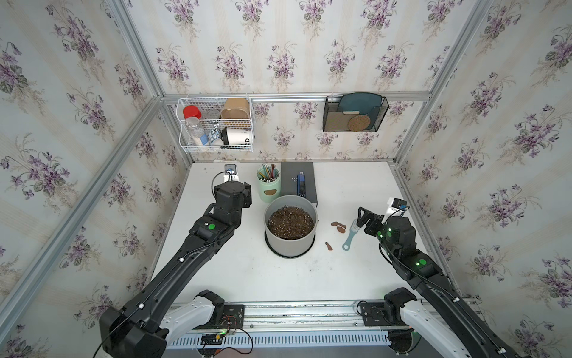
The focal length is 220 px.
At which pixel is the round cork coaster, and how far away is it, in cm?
(357, 123), 99.2 cm
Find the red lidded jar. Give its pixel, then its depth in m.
(190, 111), 0.932 m
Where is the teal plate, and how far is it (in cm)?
(367, 103), 95.0 cm
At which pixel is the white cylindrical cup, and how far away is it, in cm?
(230, 137), 94.1 cm
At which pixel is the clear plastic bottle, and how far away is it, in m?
(195, 133), 0.922 m
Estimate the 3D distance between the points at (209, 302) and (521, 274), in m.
0.929
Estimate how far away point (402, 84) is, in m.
0.954
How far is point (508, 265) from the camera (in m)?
0.691
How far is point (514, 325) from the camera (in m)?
0.665
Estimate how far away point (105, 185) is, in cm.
64.0
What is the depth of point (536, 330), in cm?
61.0
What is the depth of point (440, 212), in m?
0.966
